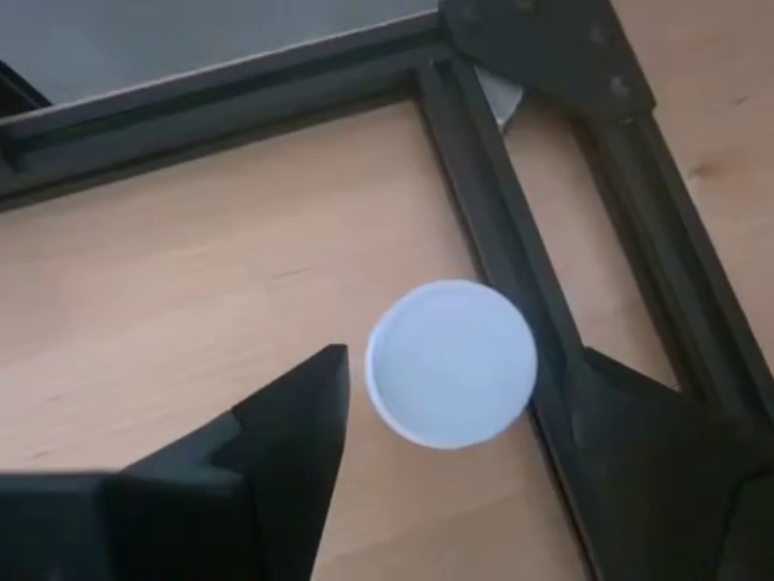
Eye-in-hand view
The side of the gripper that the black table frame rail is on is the left.
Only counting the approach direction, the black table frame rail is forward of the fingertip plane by 3.2 inches.
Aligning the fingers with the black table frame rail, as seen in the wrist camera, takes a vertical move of 1.5 inches up.
